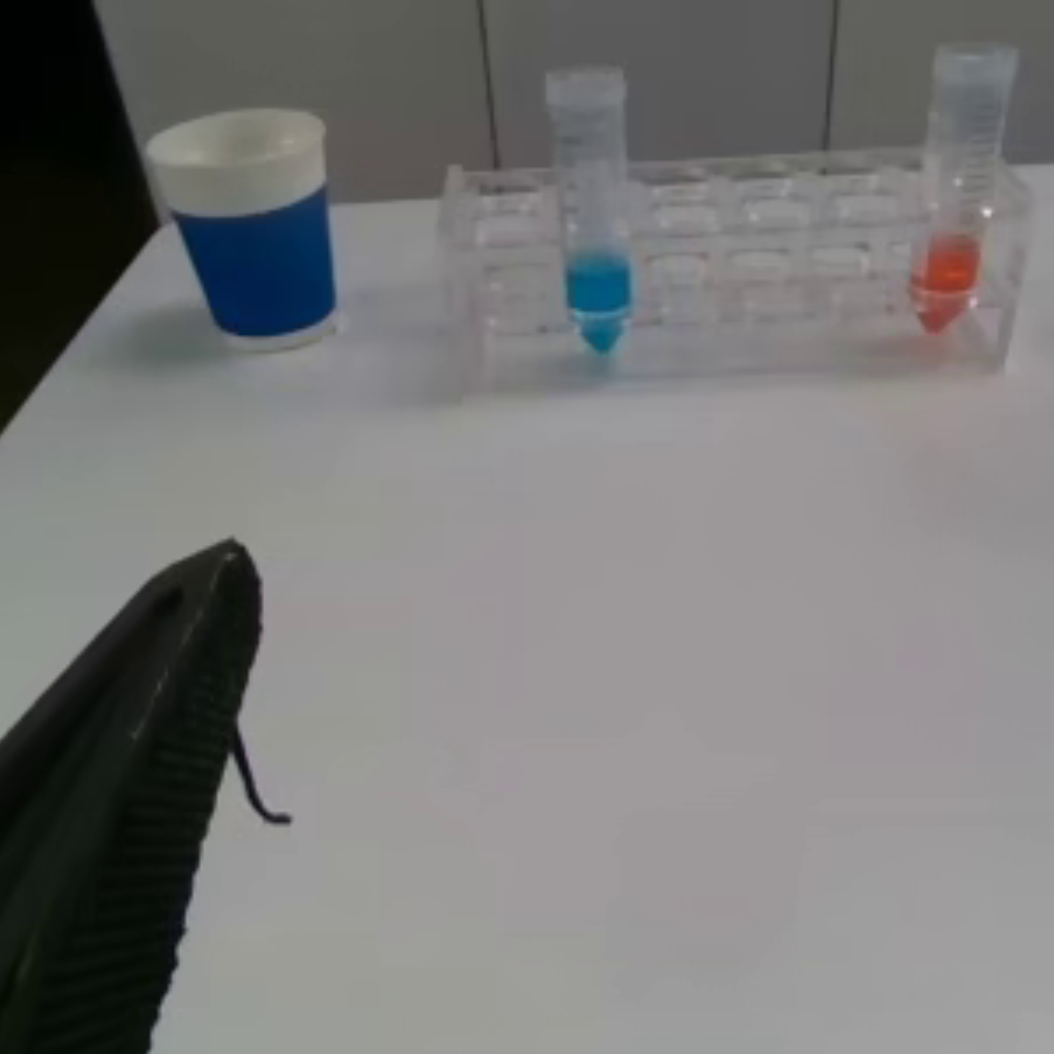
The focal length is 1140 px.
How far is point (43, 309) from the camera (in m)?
2.41
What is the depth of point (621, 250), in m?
0.47
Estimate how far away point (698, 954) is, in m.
0.28
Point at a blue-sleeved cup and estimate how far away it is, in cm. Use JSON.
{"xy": [239, 176], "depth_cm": 47.7}
